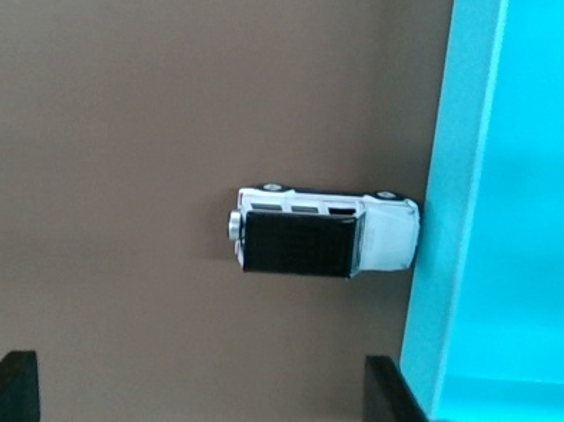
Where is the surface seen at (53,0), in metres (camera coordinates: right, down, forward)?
(-0.153, -0.140, 0.349)

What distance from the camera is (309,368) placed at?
44.5cm

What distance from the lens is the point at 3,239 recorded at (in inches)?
15.75

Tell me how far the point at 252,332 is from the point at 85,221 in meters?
0.152

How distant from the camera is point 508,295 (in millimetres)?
433

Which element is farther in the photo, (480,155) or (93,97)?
(93,97)

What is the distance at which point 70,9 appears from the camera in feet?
1.153

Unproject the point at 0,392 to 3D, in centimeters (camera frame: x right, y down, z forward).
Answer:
(-6.5, 4.2, 12.6)

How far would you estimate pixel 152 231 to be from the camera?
0.404 meters

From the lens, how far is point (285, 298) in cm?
42.6

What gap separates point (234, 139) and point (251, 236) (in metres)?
0.073

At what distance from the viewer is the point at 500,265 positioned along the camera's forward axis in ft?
1.395

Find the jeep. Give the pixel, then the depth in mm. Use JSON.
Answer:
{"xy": [327, 232], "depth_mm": 361}

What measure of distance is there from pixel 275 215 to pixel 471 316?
186 mm

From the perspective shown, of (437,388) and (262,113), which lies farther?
(262,113)

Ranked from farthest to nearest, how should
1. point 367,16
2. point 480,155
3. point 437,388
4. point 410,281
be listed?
point 410,281, point 367,16, point 437,388, point 480,155

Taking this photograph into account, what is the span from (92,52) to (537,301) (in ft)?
1.221

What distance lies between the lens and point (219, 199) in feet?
1.309
